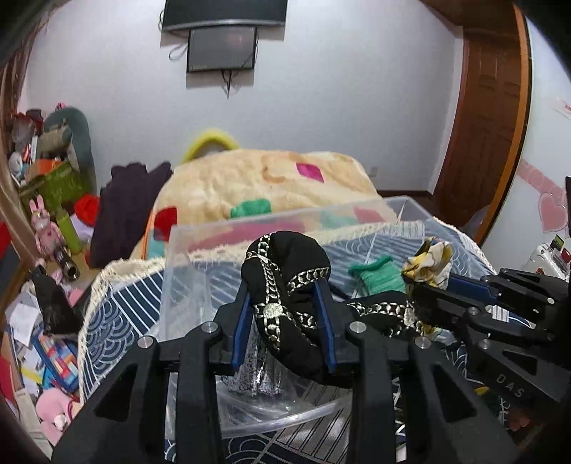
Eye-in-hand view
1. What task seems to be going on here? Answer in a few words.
Handling cloth items at a bin
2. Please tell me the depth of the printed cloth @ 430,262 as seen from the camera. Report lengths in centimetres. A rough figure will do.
11 cm
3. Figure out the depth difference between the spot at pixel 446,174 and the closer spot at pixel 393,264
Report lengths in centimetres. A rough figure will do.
156 cm
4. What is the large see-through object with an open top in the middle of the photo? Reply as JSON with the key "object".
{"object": "clear plastic bin"}
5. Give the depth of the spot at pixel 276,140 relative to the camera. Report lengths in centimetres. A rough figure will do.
141 cm
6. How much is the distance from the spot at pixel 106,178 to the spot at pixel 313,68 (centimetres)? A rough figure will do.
163 cm
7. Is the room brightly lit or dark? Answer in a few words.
Brightly lit
